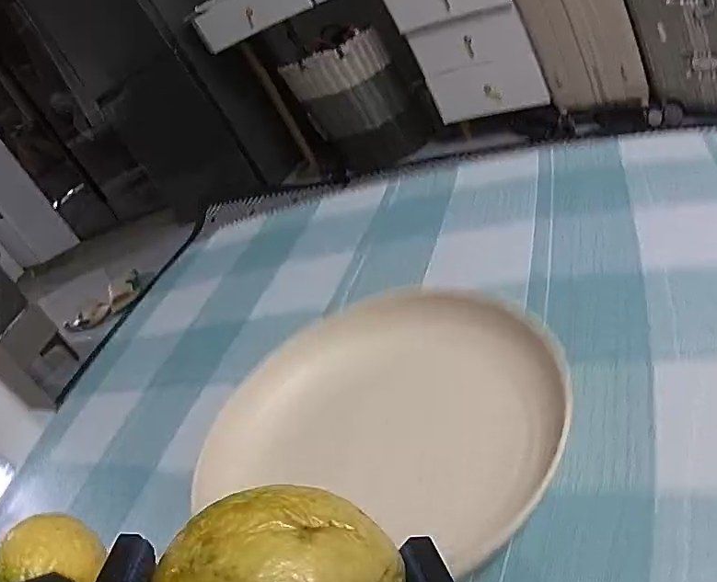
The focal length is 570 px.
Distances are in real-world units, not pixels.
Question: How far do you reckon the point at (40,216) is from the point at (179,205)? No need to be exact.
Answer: 1.1 m

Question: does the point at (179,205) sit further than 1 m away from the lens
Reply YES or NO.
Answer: YES

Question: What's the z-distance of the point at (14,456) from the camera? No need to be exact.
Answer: 0.6 m

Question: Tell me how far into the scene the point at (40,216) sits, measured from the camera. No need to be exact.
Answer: 2.9 m

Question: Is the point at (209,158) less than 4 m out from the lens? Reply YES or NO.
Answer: YES

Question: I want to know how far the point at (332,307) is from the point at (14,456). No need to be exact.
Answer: 0.5 m

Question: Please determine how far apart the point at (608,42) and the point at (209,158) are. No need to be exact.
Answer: 1.5 m

